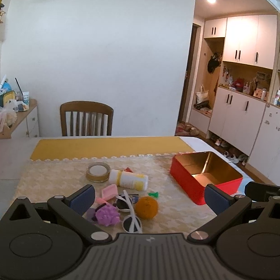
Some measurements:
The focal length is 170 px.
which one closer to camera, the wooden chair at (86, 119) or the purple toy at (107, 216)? Pretty sure it's the purple toy.
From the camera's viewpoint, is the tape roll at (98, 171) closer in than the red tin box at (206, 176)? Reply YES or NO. YES
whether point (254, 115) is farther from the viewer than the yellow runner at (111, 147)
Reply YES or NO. YES
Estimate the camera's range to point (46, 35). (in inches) Depth: 38.1 inches.
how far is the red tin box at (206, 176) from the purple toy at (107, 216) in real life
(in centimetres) 41.3 centimetres
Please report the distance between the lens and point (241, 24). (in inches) 69.9 inches from the camera.
